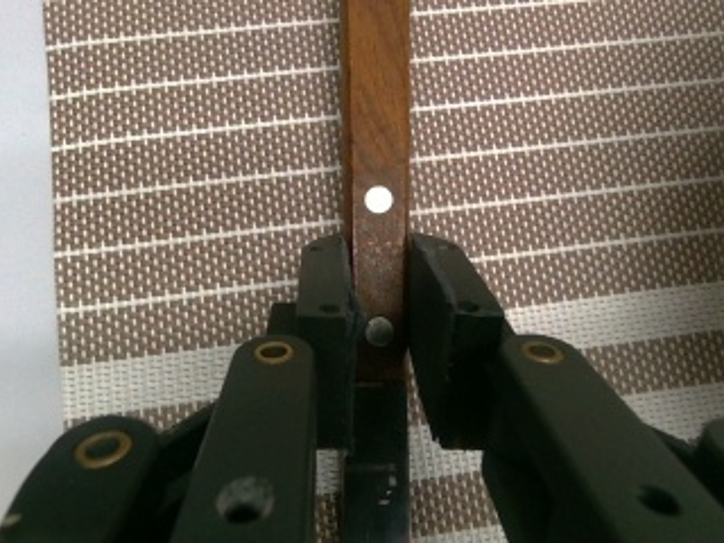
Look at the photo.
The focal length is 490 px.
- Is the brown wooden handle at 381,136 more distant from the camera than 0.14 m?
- No
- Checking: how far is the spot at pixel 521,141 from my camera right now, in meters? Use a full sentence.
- The distance between the lens and the spot at pixel 521,141 is 0.123 m.
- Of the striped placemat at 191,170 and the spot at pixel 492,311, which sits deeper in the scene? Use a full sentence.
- Looking at the striped placemat at 191,170 and the spot at pixel 492,311, the one further back is the striped placemat at 191,170.
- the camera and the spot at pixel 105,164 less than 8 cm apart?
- No
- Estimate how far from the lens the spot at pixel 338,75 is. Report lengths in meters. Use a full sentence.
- The camera sees the spot at pixel 338,75 at a depth of 0.121 m.
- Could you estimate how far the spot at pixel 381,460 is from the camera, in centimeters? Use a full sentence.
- The distance between the lens and the spot at pixel 381,460 is 9.0 cm.
